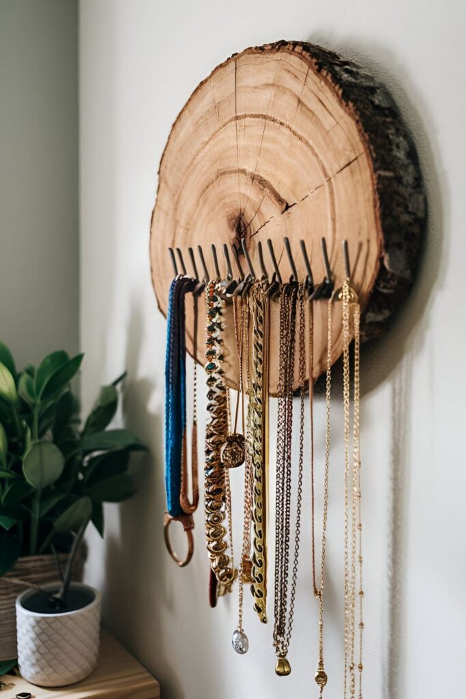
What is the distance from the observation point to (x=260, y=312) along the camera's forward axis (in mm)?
823

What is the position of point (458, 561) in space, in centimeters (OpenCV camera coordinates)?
(21, 20, 65)

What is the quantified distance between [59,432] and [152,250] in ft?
1.58

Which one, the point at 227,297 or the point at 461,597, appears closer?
the point at 461,597

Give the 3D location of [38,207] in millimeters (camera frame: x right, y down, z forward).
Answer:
(-478, -350, 1700)

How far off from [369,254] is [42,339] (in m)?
1.19

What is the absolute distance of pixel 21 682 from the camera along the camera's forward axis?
121 centimetres

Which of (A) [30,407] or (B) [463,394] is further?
(A) [30,407]

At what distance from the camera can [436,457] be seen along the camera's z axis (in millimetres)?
675

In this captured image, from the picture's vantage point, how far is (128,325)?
1435 millimetres

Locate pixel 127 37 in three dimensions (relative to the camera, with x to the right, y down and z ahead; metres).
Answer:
(-0.22, -0.64, 1.42)

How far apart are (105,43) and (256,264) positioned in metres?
0.92

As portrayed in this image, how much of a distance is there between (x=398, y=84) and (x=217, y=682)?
92 centimetres

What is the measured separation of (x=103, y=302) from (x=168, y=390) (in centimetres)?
64

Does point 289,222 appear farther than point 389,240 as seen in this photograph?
Yes

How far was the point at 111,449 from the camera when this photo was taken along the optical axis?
144cm

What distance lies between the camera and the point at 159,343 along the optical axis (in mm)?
1289

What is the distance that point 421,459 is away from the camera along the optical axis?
2.27 ft

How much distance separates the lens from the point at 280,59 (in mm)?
810

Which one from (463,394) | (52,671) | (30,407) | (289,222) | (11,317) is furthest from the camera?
(11,317)

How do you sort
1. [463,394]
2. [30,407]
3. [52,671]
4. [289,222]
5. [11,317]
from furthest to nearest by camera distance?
[11,317] > [30,407] > [52,671] > [289,222] > [463,394]

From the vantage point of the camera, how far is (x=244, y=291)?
87 centimetres

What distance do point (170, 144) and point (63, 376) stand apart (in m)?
0.51
